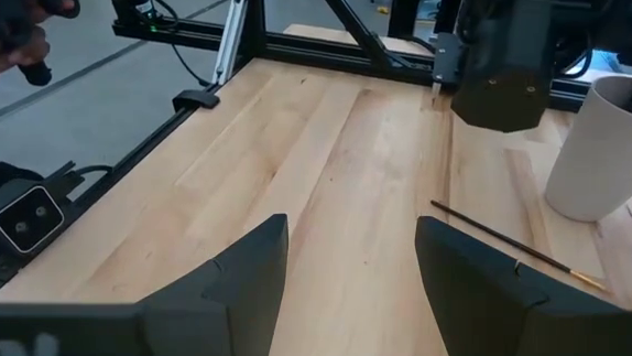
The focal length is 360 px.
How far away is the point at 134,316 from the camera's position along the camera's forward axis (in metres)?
0.036

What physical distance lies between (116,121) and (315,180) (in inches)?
72.10

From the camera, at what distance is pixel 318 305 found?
27.4 cm

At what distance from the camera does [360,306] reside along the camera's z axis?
0.274m

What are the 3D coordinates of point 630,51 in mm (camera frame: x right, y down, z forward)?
(225, -91, 249)

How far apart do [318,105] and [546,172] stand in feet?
0.971

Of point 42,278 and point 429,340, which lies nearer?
point 429,340

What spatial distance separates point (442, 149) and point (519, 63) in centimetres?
22.1

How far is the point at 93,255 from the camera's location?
304mm

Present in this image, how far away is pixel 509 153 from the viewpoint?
43.0cm

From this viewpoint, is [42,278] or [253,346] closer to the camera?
[253,346]

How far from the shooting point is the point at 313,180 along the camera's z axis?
1.256ft

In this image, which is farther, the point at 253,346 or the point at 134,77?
the point at 134,77

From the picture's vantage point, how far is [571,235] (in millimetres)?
334

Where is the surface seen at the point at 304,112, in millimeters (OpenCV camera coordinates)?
(-15, -88, 485)

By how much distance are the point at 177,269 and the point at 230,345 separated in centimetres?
25.9

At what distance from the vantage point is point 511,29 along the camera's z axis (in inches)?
8.84
